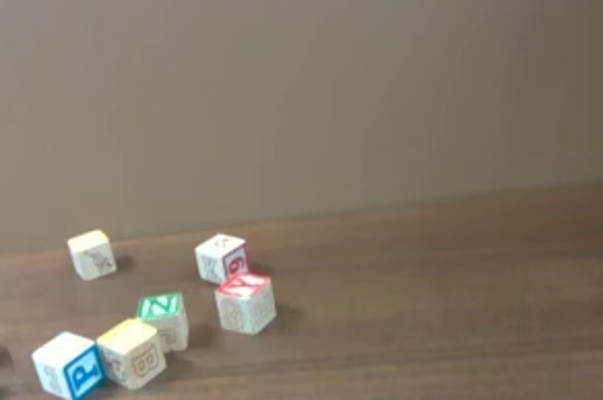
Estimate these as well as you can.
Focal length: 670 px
How wide is the white cube at [65, 359] from the gripper's point of view in mm? I'd estimate 43mm.
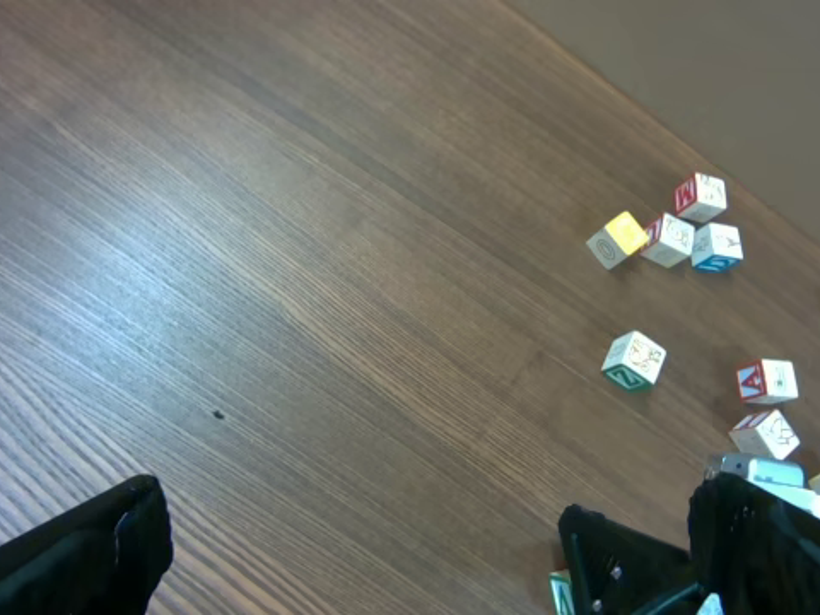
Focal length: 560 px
How wide is the green-faced cube at [638, 356] from the gripper's point of view in mm? I'd estimate 39mm.
